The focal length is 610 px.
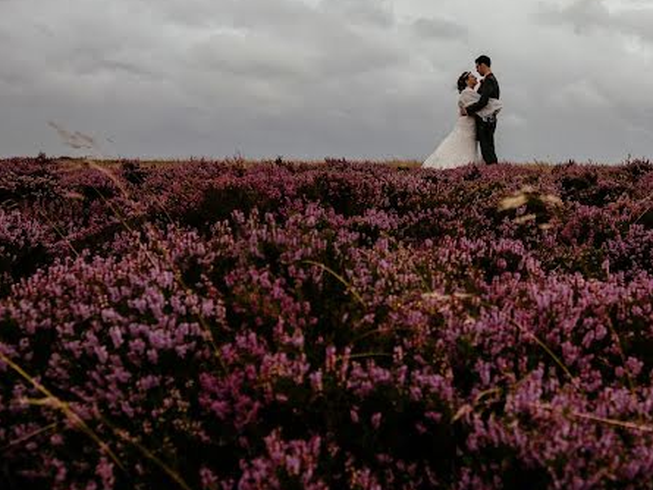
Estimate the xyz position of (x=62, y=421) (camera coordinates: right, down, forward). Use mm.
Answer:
(-1122, 767, 2904)

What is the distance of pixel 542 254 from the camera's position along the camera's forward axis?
15.5 feet

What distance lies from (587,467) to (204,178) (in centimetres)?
674

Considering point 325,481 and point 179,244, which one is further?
point 179,244

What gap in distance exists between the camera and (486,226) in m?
5.61

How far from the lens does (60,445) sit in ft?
9.50

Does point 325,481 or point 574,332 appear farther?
point 574,332

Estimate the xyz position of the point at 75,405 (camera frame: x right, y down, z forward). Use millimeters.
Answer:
(-1045, 683, 2836)

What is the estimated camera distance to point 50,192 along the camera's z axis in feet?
27.7

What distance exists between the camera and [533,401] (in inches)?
99.4

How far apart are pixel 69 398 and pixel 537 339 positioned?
2265 millimetres

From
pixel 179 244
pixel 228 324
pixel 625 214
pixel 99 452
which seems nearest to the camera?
pixel 99 452

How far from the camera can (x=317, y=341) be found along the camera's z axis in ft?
10.3

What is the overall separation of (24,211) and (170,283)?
431cm

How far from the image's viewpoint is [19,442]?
281 cm

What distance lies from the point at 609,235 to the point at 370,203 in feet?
7.91

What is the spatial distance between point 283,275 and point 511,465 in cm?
202

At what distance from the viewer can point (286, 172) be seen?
8195 millimetres

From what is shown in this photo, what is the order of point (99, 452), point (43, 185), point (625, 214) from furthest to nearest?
point (43, 185), point (625, 214), point (99, 452)

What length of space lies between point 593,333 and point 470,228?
99.8 inches

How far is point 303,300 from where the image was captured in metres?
3.55

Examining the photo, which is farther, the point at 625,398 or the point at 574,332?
the point at 574,332

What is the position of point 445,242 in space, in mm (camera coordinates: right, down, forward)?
(985, -16, 4861)
